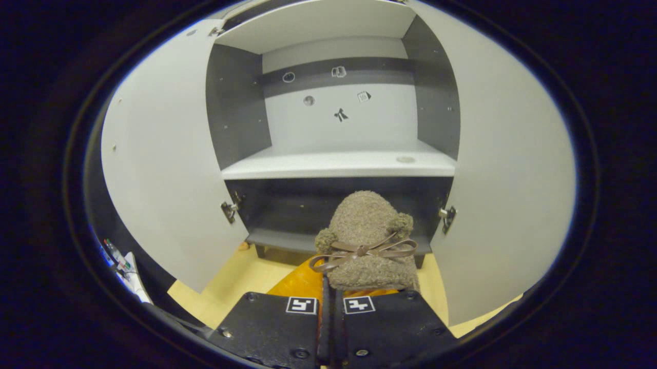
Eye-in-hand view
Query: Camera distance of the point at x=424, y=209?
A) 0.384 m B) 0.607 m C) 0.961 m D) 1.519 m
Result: A) 0.384 m
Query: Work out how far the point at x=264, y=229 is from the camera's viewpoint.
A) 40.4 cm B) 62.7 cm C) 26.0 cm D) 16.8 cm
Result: A) 40.4 cm
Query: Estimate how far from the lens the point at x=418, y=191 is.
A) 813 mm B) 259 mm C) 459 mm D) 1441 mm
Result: C) 459 mm
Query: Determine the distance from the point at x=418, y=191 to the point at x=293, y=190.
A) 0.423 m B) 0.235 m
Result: A) 0.423 m
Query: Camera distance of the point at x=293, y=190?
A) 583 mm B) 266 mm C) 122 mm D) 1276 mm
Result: A) 583 mm
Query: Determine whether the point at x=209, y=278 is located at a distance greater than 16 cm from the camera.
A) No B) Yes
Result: B) Yes
